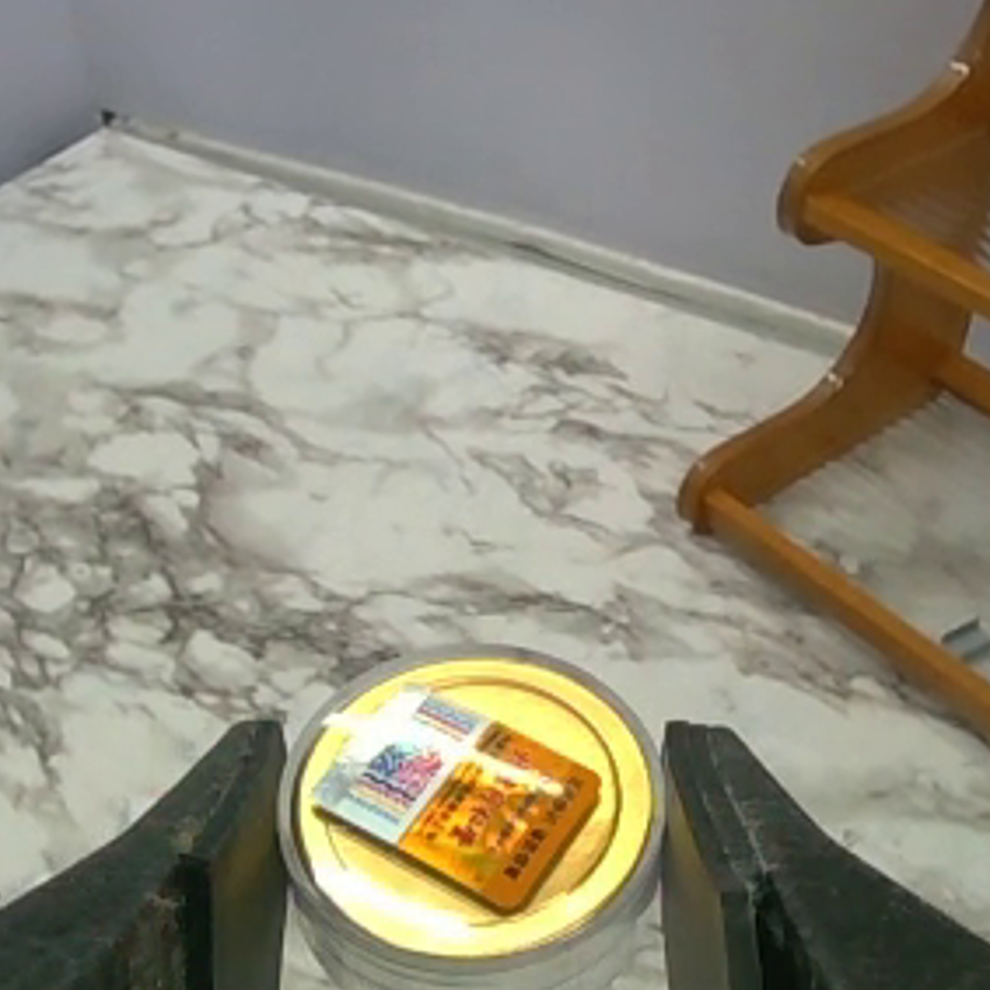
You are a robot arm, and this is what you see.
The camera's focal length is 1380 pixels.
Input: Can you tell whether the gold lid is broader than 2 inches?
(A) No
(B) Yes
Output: (A)
